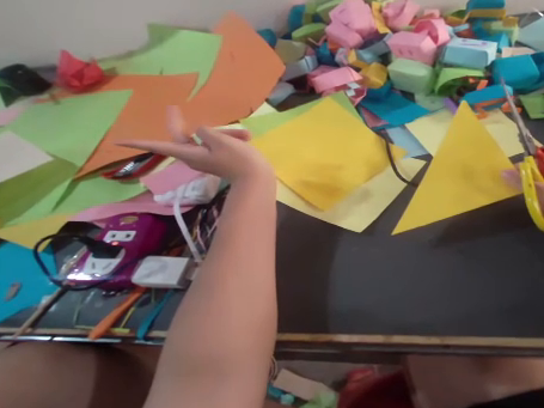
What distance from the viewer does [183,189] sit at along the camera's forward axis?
488mm

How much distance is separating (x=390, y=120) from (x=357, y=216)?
199 mm

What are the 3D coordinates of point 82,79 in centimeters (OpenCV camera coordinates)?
(-31.1, -28.6, 72.4)

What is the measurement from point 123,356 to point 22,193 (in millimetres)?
309

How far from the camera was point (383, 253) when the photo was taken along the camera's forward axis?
37.8 centimetres

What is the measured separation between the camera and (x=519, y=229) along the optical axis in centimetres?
34.1

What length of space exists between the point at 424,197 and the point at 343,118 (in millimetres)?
199

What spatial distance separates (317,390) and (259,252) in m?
0.82

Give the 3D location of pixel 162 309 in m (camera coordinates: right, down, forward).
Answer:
(-0.100, 0.136, 0.436)

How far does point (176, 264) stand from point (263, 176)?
147 millimetres

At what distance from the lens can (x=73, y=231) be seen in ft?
1.75

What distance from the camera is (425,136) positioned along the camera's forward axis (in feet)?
1.48

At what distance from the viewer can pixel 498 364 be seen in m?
0.38

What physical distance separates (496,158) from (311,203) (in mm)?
212

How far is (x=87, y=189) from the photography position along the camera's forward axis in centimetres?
56.6

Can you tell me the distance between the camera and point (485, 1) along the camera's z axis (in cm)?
46.1

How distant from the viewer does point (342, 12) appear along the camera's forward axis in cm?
49.3

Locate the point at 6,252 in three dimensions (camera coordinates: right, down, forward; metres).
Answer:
(-0.302, 0.070, 0.561)
